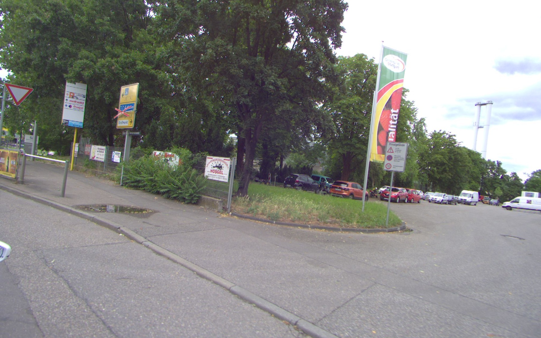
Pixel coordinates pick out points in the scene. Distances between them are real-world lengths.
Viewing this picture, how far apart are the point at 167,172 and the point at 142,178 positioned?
1.84 meters

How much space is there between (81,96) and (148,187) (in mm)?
10359

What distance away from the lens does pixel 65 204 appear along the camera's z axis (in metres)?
6.85

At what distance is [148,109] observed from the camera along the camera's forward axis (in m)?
15.1

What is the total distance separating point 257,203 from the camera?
10170mm

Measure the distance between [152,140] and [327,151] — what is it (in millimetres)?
30248

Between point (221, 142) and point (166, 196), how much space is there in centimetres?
372

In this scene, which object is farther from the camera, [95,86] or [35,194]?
[95,86]

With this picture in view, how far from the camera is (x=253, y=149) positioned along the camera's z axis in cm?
1088

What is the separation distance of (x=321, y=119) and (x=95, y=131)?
53.6ft

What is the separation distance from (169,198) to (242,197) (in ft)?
8.61

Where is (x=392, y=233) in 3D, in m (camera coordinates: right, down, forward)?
(3.96, 1.80, 9.15)

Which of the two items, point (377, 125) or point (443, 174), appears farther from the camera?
point (443, 174)

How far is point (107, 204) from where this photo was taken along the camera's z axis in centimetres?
764

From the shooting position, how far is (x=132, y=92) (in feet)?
37.5

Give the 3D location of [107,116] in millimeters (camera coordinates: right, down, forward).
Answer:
(-12098, -4235, 20433)

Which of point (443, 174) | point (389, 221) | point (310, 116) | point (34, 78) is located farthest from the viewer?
point (443, 174)

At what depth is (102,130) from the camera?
1854 cm

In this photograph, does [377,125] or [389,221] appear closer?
[389,221]

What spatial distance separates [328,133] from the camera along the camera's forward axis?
9766mm

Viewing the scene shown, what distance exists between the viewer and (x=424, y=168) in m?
72.8

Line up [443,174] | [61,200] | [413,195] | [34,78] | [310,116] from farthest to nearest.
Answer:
[443,174] → [413,195] → [34,78] → [310,116] → [61,200]

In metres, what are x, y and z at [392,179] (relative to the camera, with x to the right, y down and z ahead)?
(24.33, 0.64, 55.82)
